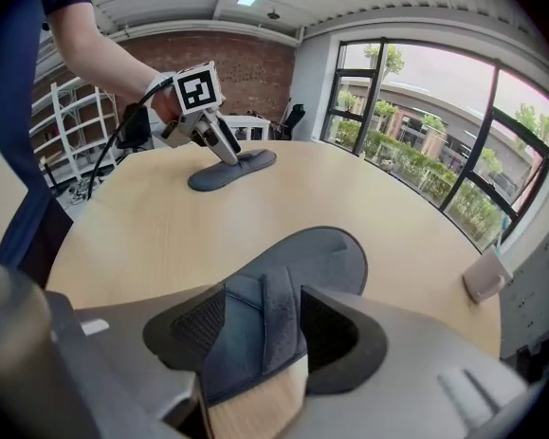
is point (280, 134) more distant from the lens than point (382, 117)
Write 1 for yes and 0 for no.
1
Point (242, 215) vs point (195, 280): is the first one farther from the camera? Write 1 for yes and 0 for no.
1
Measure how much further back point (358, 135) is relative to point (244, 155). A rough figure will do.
~163 cm
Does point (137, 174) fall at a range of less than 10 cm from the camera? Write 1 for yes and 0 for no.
0
